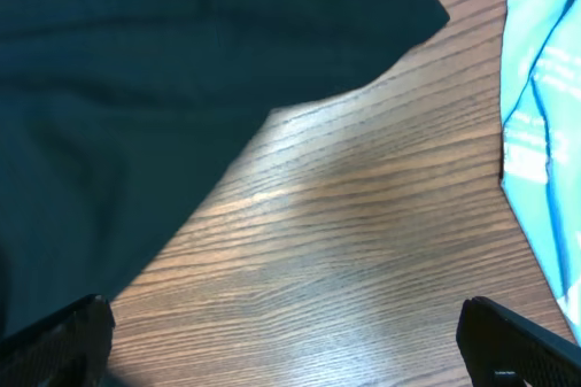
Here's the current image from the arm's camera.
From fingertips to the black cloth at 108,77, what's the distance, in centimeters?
25.6
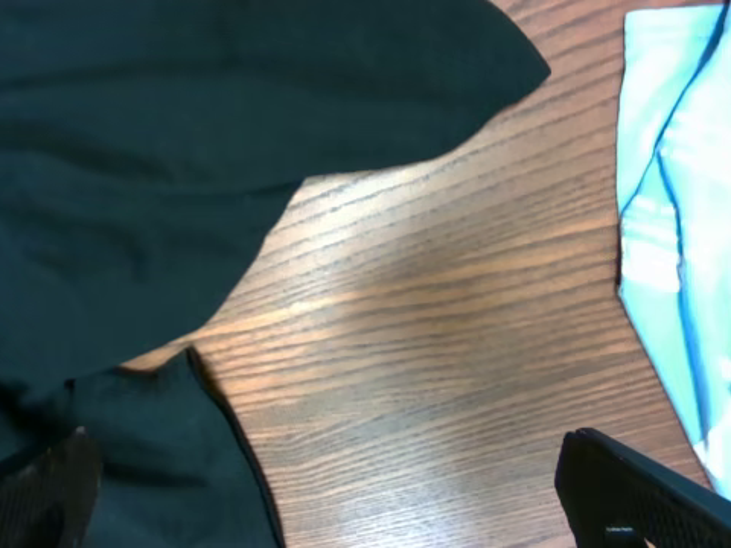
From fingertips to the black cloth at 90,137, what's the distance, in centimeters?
26.2
